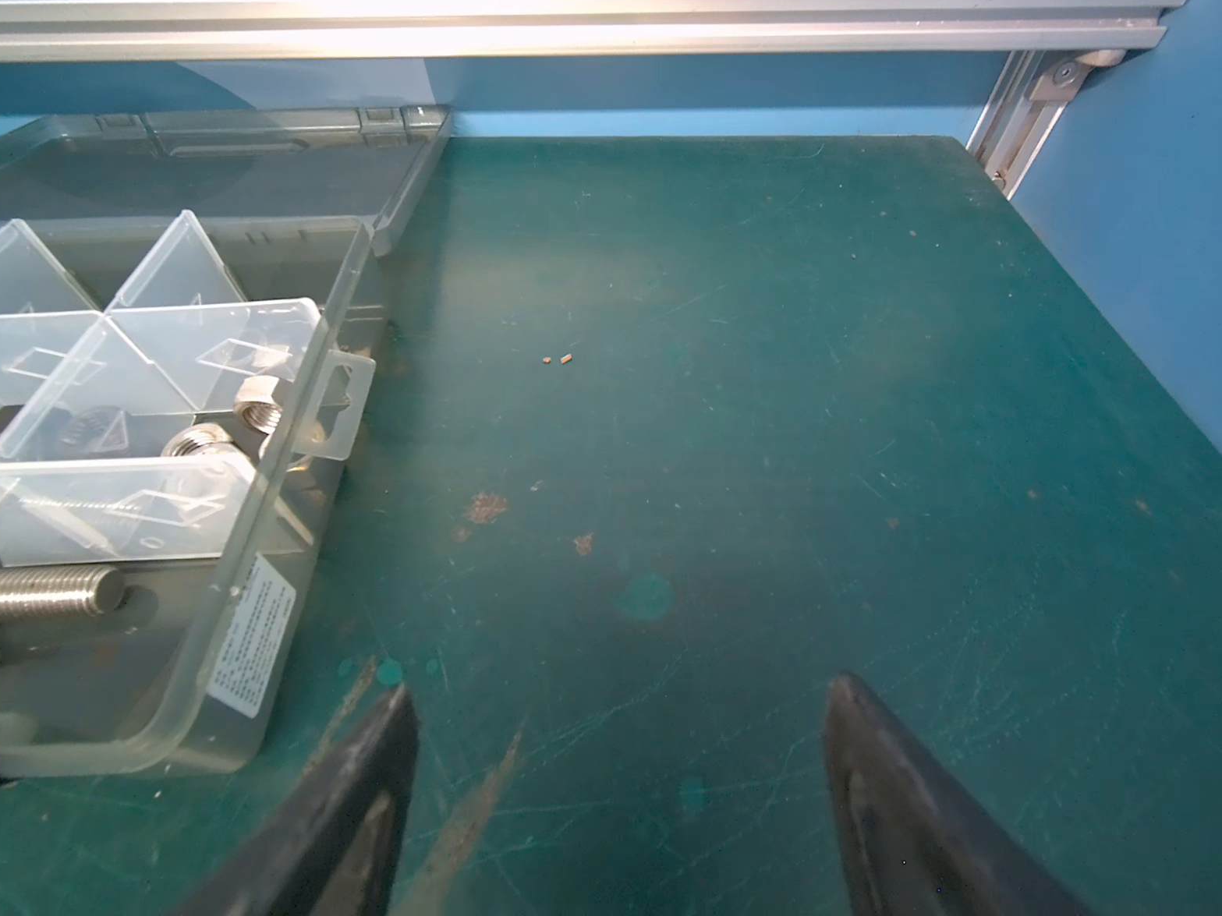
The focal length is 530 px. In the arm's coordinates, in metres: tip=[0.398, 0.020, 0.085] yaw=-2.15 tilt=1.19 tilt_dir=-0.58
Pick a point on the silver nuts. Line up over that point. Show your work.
Silver nuts: at (253, 407)
Spot straight below the gripper: (615, 807)
Offset right in the picture ≈ -0.145 m
Offset up in the picture ≈ 0.123 m
Picture right, in the arm's axes = (cos(yaw), sin(yaw)) = (cos(-2.15), sin(-2.15)) = (-0.547, -0.837)
Picture up, in the arm's axes = (-sin(yaw), cos(yaw)) = (0.837, -0.547)
Move = offset right × picture right + offset up × picture up = -0.145 × (-0.547, -0.837) + 0.123 × (0.837, -0.547) = (0.182, 0.054) m
Target = tip + move = (0.398, 0.020) + (0.182, 0.054) = (0.580, 0.074) m
Distance to move = √(0.182² + 0.054²) = 0.190 m
Lined up before moving (within 0.02 m)? 0.190 ≥ 0.02, so no
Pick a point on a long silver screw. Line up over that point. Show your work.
Long silver screw: at (13, 594)
Spot straight below the gripper: (615, 807)
Offset right in the picture ≈ -0.199 m
Offset up in the picture ≈ 0.052 m
Picture right, in the arm's axes = (cos(yaw), sin(yaw)) = (cos(-2.15), sin(-2.15)) = (-0.547, -0.837)
Picture up, in the arm's axes = (-sin(yaw), cos(yaw)) = (0.837, -0.547)
Move = offset right × picture right + offset up × picture up = -0.199 × (-0.547, -0.837) + 0.052 × (0.837, -0.547) = (0.152, 0.138) m
Target = tip + move = (0.398, 0.020) + (0.152, 0.138) = (0.550, 0.158) m
Distance to move = √(0.152² + 0.138²) = 0.205 m
Lined up before moving (within 0.02 m)? 0.205 ≥ 0.02, so no
